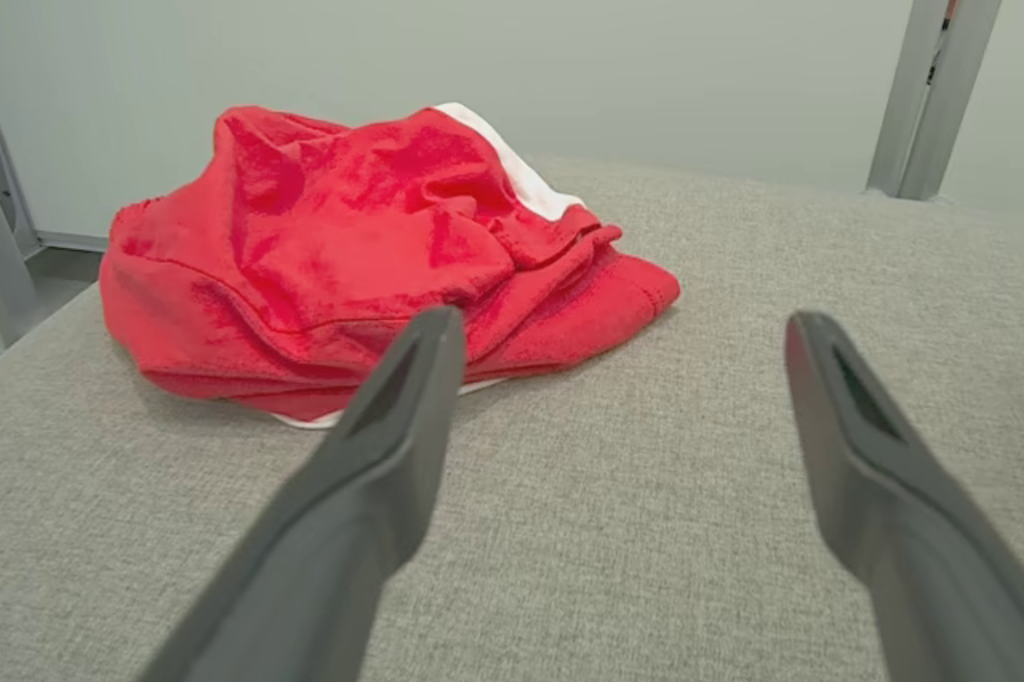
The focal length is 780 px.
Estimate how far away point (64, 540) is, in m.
0.230
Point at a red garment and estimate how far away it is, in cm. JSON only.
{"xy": [340, 228], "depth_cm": 30.6}
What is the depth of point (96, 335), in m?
0.323
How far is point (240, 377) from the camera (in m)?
0.252
